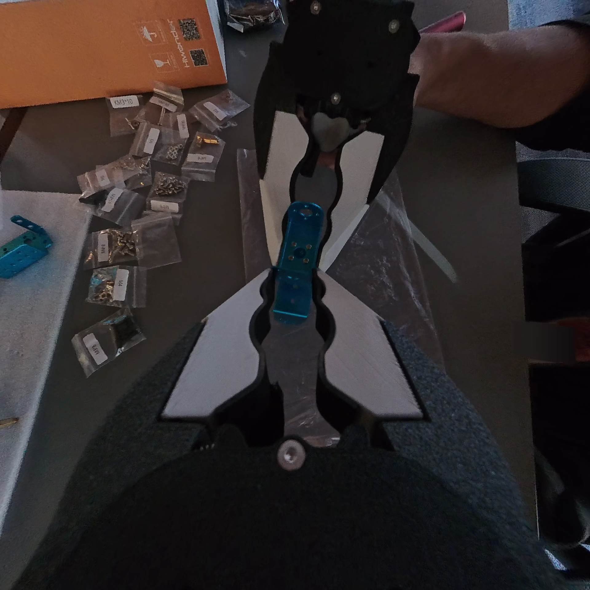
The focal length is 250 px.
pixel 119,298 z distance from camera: 9.3 in
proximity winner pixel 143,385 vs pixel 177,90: pixel 143,385
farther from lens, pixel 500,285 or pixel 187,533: pixel 500,285
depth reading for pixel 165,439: 2.3 in
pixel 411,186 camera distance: 10.7 in
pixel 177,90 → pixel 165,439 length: 14.7 in
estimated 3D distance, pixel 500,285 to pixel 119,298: 14.6 in
